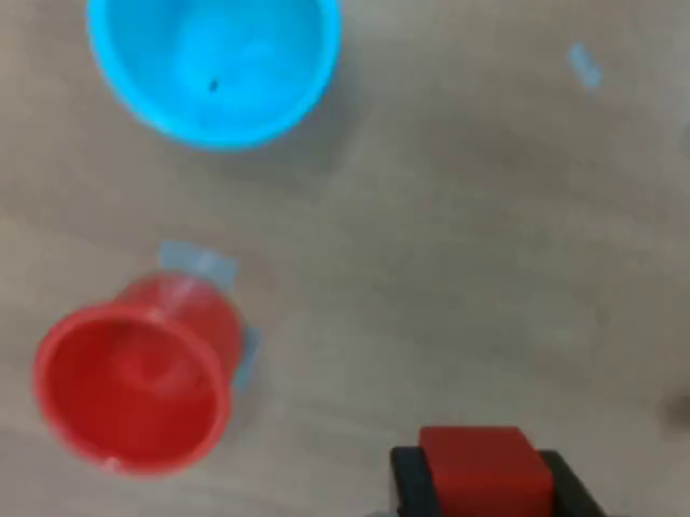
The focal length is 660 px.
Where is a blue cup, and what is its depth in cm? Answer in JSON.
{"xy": [215, 63], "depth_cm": 33.2}
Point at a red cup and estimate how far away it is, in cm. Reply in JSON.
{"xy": [130, 375], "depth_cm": 39.2}
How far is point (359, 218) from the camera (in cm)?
35.8
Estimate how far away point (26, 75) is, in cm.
34.7
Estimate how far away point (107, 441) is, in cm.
34.6
